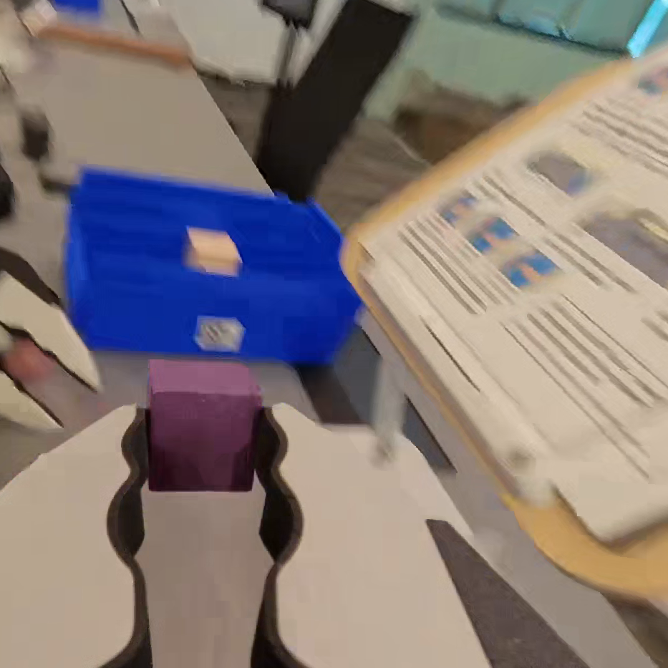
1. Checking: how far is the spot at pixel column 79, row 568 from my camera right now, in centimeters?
Maybe 7.1cm.
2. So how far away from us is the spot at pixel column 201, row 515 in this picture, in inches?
The spot at pixel column 201, row 515 sits about 16.2in away.
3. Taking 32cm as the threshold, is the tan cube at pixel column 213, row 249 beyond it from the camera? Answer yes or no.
Yes.
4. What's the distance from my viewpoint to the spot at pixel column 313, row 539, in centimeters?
Roughly 8.5cm from the viewpoint.
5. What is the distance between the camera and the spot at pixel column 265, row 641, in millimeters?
Maybe 67mm.
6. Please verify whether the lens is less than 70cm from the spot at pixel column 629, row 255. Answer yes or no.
Yes.
